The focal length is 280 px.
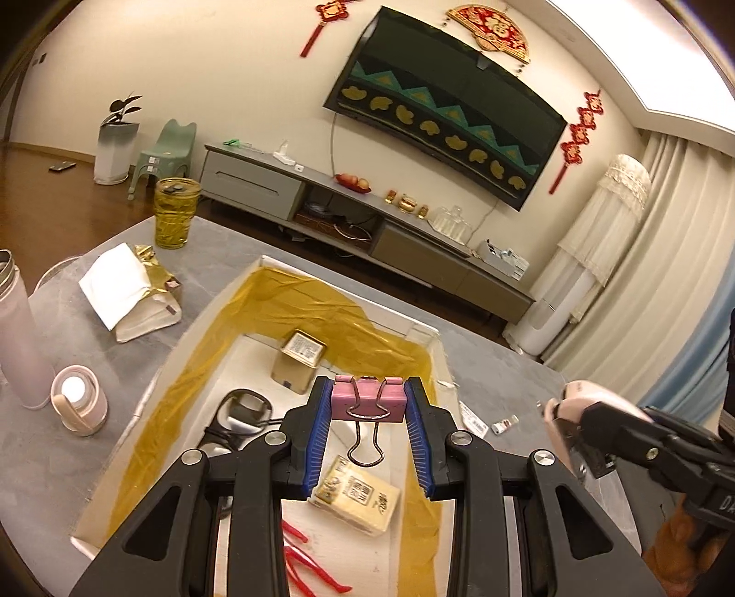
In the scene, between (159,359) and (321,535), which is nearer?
(321,535)

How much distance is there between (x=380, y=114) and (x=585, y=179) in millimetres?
1642

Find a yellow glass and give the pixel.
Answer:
(177, 214)

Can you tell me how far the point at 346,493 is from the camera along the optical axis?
0.214 m

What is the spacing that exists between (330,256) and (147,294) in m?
1.494

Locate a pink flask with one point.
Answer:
(19, 335)

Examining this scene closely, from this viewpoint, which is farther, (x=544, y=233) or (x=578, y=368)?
(x=544, y=233)

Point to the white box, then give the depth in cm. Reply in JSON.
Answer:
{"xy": [193, 340], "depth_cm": 18.0}

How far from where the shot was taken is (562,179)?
1.561 m

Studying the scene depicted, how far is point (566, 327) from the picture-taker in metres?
1.770

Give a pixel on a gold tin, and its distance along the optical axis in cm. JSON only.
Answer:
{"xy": [299, 361], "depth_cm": 29.4}

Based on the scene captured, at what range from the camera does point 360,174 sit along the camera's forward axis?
5.323ft

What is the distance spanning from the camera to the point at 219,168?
1263mm

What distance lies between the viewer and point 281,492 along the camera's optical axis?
6.5 cm

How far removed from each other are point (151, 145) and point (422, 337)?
7.535 feet

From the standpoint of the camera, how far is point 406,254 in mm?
1539

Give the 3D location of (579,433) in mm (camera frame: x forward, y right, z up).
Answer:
(87, 91, -53)

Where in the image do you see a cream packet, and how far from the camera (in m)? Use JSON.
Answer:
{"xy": [356, 496], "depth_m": 0.215}

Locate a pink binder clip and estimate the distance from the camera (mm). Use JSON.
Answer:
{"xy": [368, 401], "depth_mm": 112}

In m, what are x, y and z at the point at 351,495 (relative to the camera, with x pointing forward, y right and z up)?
(0.214, -0.014, -0.165)

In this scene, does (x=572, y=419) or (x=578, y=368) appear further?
(x=578, y=368)

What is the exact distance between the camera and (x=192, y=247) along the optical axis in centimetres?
44.0

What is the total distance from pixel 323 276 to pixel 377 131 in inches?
54.16
